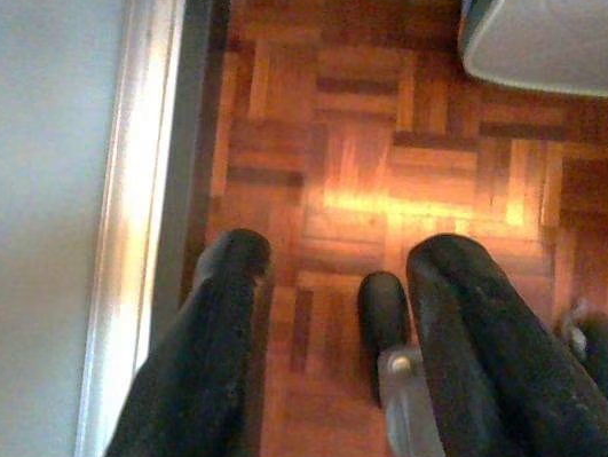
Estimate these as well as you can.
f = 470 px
Which has the larger distance to the camera, the surface at (121, 301) or the surface at (219, 77)?
That's the surface at (219, 77).
Guess how far the surface at (326, 289) is from the lens. Roughly is fine.
Looks like 0.68 meters.
Who is nearer to the camera, the surface at (97, 236) or the surface at (293, 265)?
The surface at (97, 236), by the look of it.
Camera distance of the surface at (591, 330)? Roughly is fine.
Close to 0.62 meters.
Say the depth of the surface at (557, 253). Roughly is fine.
Somewhere near 0.67 meters.
Distance from the surface at (121, 301) to the surface at (591, 330)? Roughly is fine.
Just about 0.62 meters.
